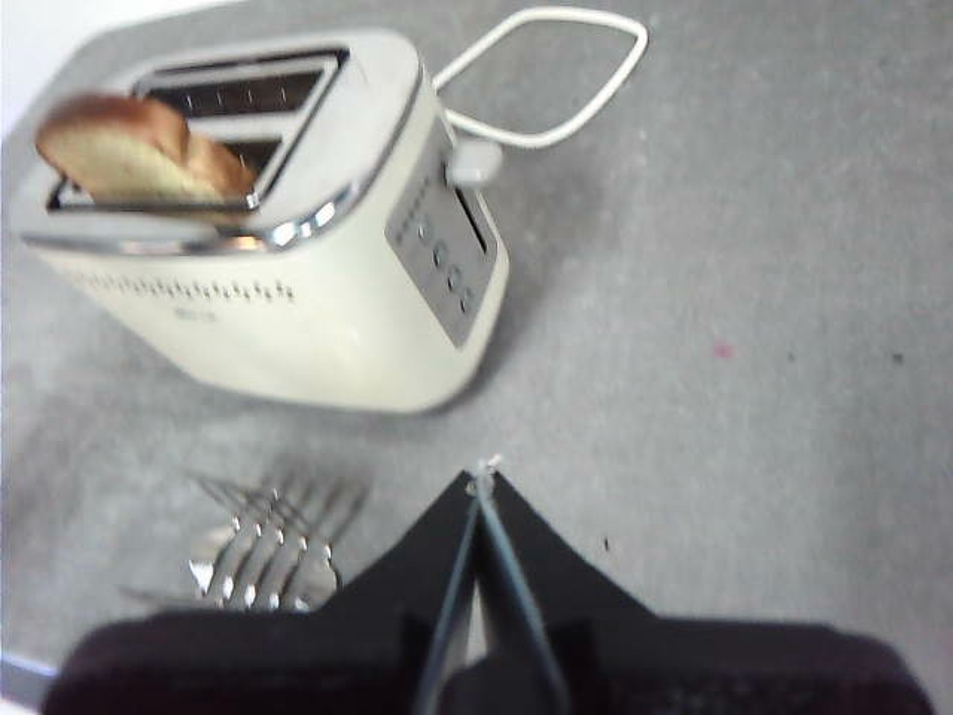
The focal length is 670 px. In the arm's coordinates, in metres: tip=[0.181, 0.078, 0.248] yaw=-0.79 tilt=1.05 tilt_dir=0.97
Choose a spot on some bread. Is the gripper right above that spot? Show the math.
Bread: pixel (124, 148)
Where the gripper would land: (642, 707)
Error right in the image: about -0.181 m
Error up in the image: about 0.202 m
Image right, in the arm's axes = (cos(yaw), sin(yaw)) = (cos(-0.79), sin(-0.79)) = (0.704, -0.710)
Image up, in the arm's axes = (-sin(yaw), cos(yaw)) = (0.710, 0.704)
Move = error right * image right + error up * image up = -0.181 * (0.704, -0.710) + 0.202 * (0.710, 0.704) = (0.016, 0.271) m
New position = tip + move = (0.181, 0.078) + (0.016, 0.271) = (0.197, 0.349) m
Length of the move = sqrt(0.016^2 + 0.271^2) = 0.271 m
Lined up (within 0.02 m)? 0.271 >= 0.02, so no
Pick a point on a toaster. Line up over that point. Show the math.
Toaster: pixel (349, 291)
Where the gripper would land: (642, 707)
Error right in the image: about -0.102 m
Error up in the image: about 0.163 m
Image right, in the arm's axes = (cos(yaw), sin(yaw)) = (cos(-0.79), sin(-0.79)) = (0.704, -0.710)
Image up, in the arm's axes = (-sin(yaw), cos(yaw)) = (0.710, 0.704)
Move = error right * image right + error up * image up = -0.102 * (0.704, -0.710) + 0.163 * (0.710, 0.704) = (0.044, 0.187) m
New position = tip + move = (0.181, 0.078) + (0.044, 0.187) = (0.225, 0.265) m
Length of the move = sqrt(0.044^2 + 0.187^2) = 0.192 m
Already lined up (within 0.02 m)? 0.192 >= 0.02, so no
